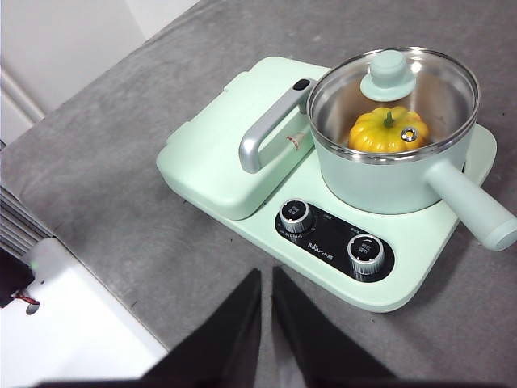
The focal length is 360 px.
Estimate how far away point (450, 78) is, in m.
0.352
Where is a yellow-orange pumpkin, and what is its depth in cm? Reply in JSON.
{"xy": [387, 132], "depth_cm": 38.0}
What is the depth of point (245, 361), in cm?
8.8
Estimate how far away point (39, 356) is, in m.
0.447
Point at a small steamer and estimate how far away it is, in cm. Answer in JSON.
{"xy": [388, 179], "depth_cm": 33.4}
